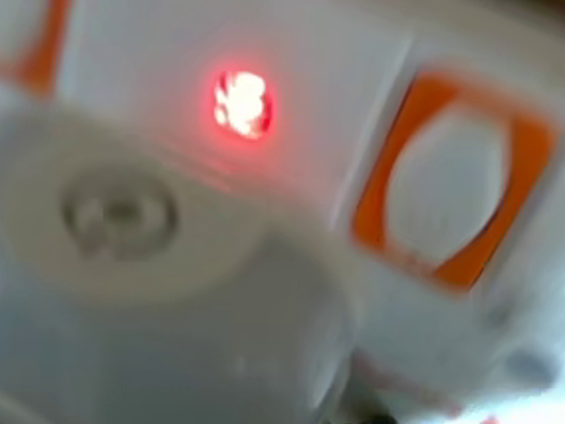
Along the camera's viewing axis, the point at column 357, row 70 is 6.5 cm out.
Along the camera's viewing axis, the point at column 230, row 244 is 5.7 cm out.
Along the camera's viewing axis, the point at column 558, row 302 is 6.6 cm out.
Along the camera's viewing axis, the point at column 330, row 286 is 6.1 cm out.
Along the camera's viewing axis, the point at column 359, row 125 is 6.7 cm out.
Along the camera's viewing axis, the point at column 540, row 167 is 6.2 cm out.
